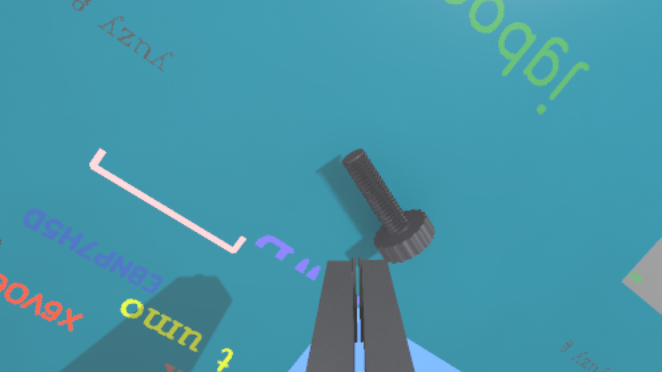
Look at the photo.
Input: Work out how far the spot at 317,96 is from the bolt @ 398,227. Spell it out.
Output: Fifty-nine millimetres.
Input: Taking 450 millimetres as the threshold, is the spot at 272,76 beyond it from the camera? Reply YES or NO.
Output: NO.
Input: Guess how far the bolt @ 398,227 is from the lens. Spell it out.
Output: One hundred ninety millimetres.
